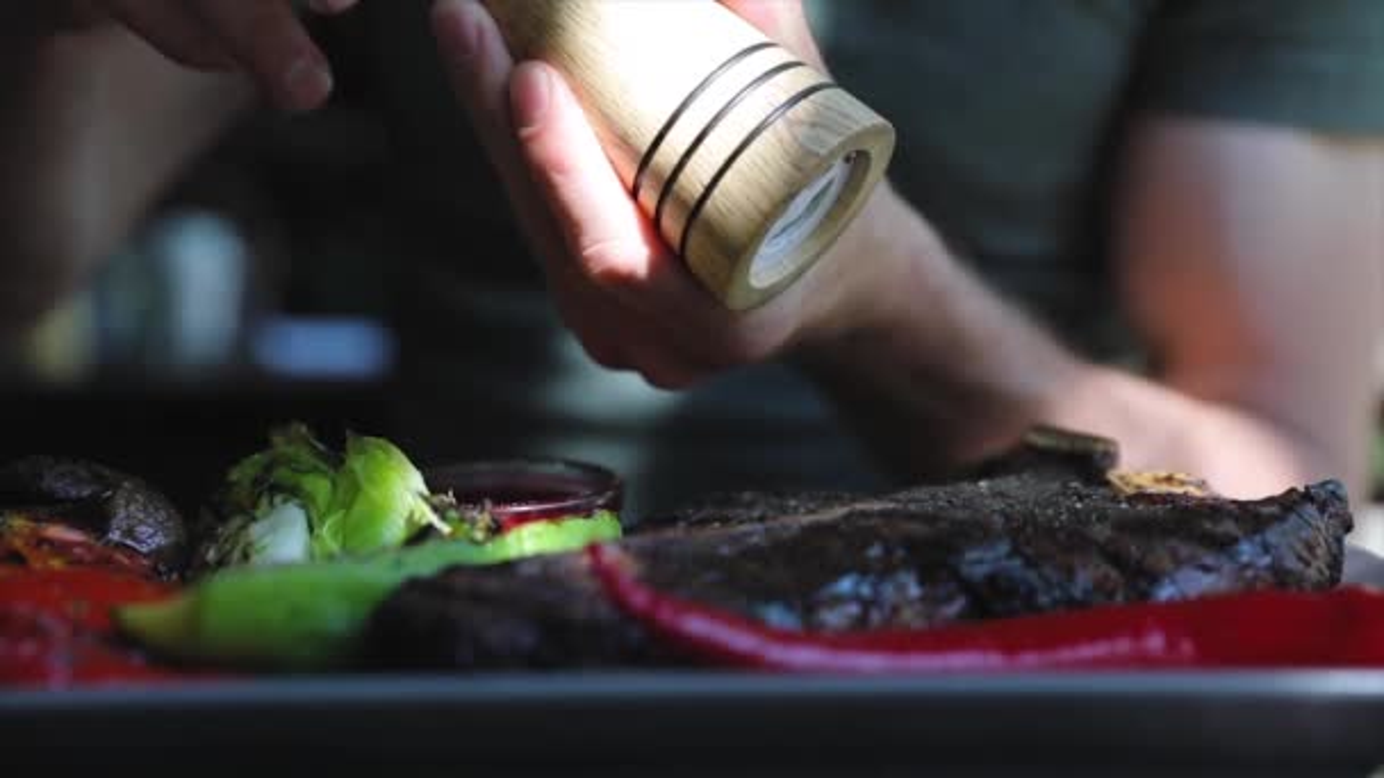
Give the true size of the piece of meat near 877,563 along its longest axis.
[A] 0.272 m
[B] 0.540 m
Answer: A
How far is the cooked vegetable near 326,599 from where the picture was taken?
[A] 0.596 m
[B] 0.373 m
Answer: A
Calculate the distance from the cooked vegetable near 326,599 to the piece of meat near 877,563.
[A] 0.149 m
[B] 0.305 m
[C] 0.624 m
Answer: A
